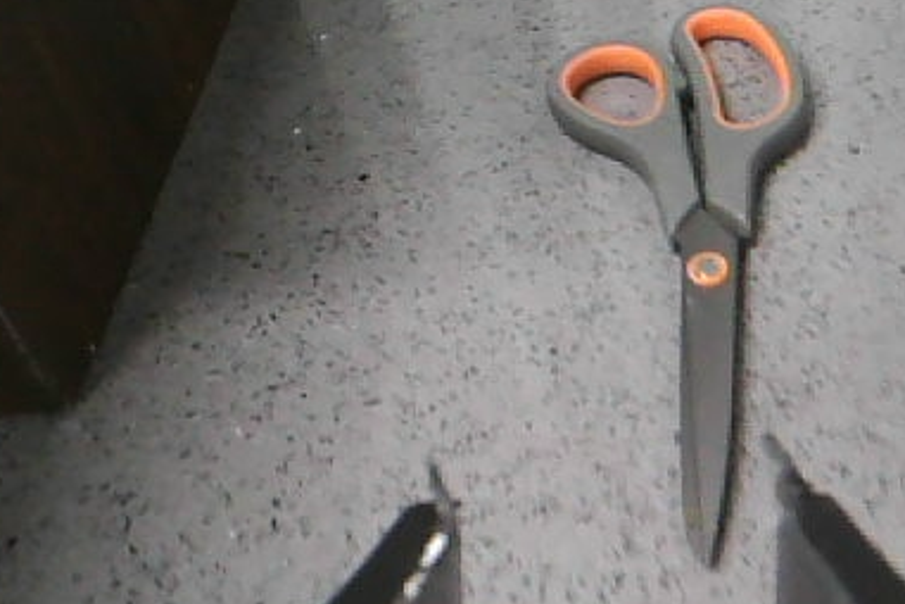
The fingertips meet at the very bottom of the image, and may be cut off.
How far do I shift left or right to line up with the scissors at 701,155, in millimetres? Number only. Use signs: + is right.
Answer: 26
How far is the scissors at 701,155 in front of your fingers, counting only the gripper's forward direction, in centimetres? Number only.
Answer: 23
